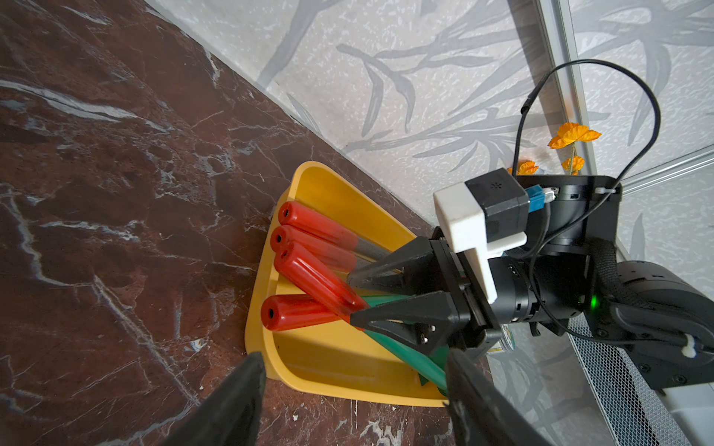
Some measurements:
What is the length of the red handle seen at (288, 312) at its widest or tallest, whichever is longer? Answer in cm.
Roughly 5.0 cm at its longest.
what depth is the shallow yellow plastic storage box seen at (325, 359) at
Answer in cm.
Estimated at 30.9 cm.
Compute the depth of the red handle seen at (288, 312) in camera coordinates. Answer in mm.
The depth is 189 mm.
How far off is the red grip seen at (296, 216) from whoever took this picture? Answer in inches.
It's roughly 9.3 in from the lens.
